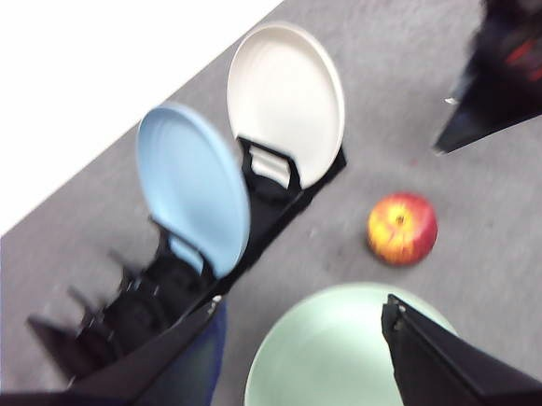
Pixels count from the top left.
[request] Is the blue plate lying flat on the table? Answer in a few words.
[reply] No, it's standing upright.
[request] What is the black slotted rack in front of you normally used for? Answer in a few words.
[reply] Holding dishes upright
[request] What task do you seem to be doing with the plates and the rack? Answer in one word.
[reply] Racking
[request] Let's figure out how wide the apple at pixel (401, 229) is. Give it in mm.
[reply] 70
